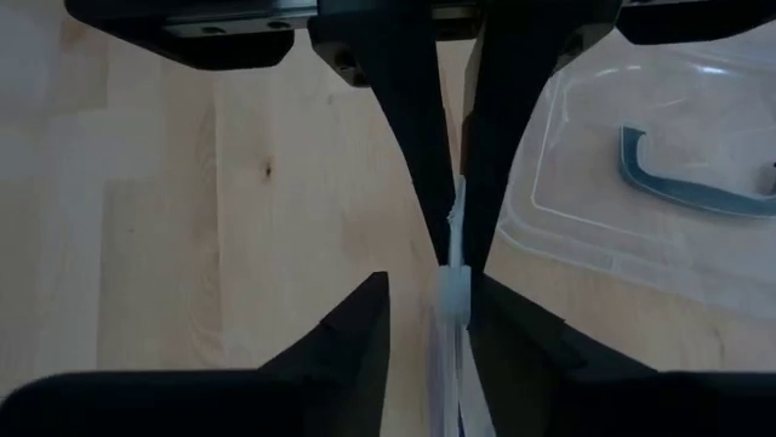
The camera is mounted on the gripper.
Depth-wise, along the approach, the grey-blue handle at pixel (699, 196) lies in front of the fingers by 142 mm.
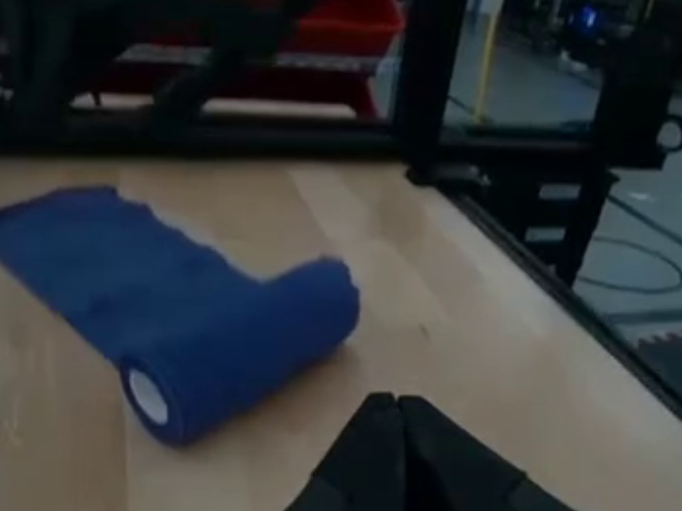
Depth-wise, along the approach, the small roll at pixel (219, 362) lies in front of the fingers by 128 mm.
